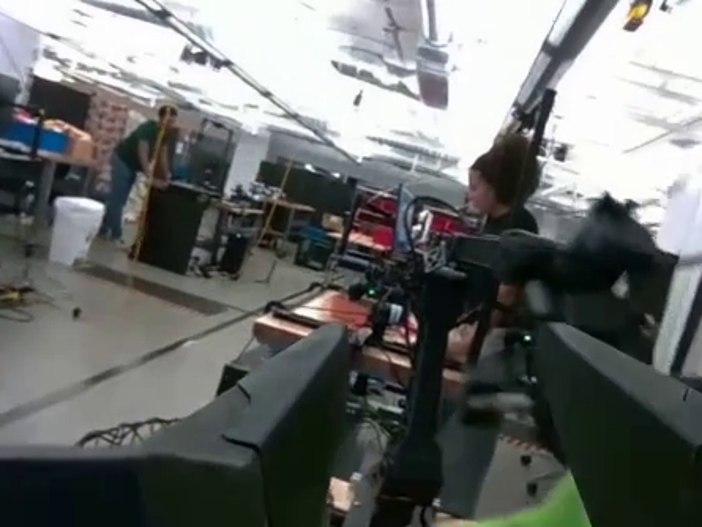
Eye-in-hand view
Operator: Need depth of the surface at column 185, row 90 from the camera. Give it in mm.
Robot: 5887 millimeters
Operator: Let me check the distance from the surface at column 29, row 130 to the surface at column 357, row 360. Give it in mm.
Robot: 3669 millimeters
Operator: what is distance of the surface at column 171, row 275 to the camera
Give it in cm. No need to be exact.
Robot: 571 centimeters
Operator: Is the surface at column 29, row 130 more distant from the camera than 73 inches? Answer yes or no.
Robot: Yes
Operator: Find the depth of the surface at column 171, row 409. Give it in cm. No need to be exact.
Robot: 292 centimeters
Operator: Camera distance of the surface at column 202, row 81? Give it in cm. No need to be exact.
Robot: 587 centimeters
